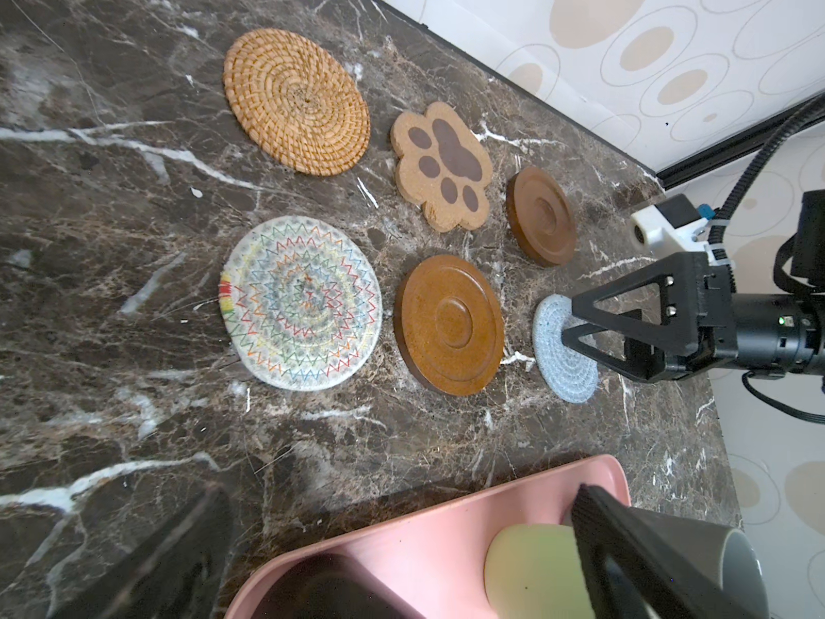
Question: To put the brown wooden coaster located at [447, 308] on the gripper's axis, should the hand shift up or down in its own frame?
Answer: down

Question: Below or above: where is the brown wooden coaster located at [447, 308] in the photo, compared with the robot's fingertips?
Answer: Above.

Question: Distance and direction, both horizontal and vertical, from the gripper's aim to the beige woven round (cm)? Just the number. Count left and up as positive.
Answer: +7.2, +9.8

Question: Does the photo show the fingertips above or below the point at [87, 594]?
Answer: Above.

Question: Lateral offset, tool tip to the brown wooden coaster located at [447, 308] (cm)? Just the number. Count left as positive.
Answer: -3.9

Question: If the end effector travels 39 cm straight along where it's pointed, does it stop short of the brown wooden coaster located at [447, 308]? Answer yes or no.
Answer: No.

